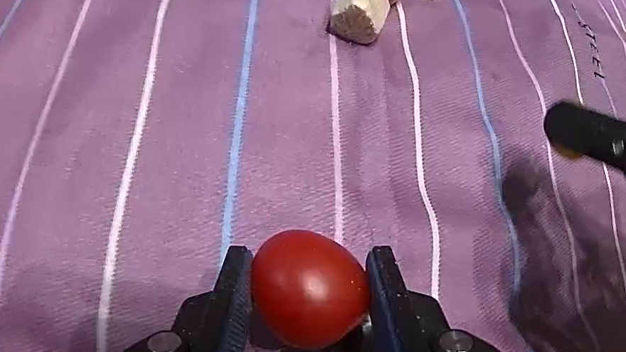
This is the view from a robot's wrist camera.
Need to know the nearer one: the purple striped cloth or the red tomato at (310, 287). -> red tomato
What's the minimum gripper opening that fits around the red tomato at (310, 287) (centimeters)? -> 3.0
